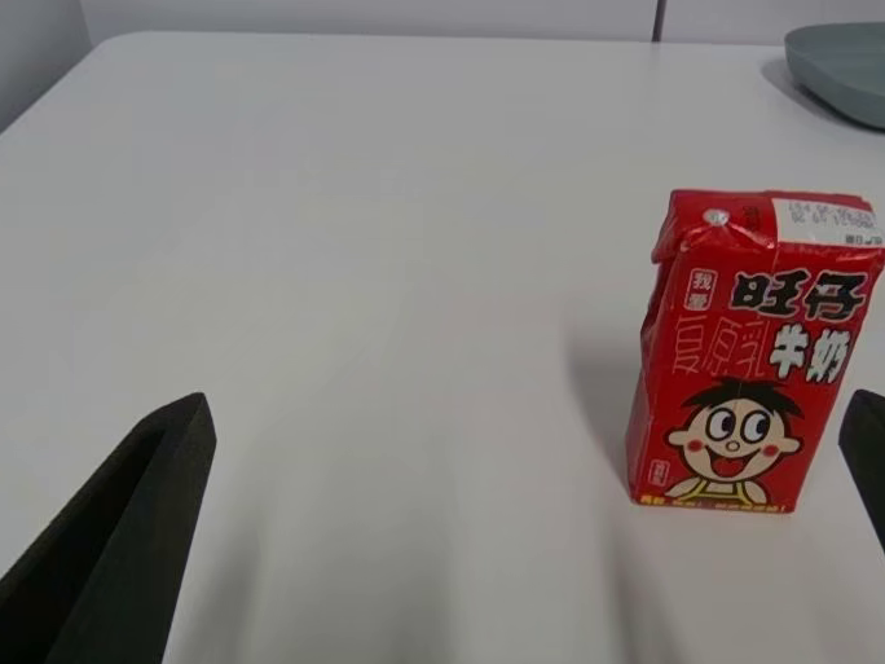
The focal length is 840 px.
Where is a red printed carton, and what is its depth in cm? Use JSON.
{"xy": [754, 350], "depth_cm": 20.6}
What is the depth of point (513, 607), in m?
0.216
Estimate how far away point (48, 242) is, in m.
0.352
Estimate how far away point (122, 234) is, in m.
0.357
